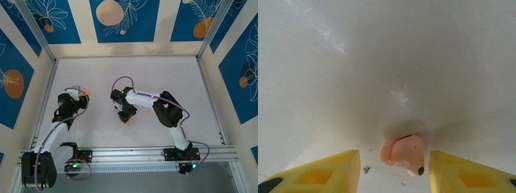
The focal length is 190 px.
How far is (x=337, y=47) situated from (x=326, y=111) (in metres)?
0.04

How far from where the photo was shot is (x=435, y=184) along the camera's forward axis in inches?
3.19

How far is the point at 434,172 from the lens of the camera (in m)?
0.08

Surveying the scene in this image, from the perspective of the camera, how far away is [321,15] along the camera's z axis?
0.07 meters

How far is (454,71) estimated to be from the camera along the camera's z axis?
7.2 centimetres

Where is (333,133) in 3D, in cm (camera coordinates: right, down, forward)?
(-2.9, 2.0, 10.1)

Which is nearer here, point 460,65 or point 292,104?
point 460,65

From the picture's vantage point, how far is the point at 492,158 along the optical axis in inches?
3.84

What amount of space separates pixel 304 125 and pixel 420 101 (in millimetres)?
63

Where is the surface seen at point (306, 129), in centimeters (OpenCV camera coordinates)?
(-4.4, 1.8, 10.2)

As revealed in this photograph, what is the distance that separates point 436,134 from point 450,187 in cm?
3.2

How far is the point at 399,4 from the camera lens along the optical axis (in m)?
0.06

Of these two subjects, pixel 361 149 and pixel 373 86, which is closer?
pixel 373 86

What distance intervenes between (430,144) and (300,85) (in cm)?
7.0

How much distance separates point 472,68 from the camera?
7.0 cm

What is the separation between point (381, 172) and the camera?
11.6cm

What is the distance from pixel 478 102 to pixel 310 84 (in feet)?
0.24

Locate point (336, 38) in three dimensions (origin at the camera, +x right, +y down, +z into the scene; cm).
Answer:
(-1.9, -2.2, 7.0)

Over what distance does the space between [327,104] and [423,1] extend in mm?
61

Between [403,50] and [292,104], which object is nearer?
[403,50]

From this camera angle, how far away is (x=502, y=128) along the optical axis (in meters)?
0.09
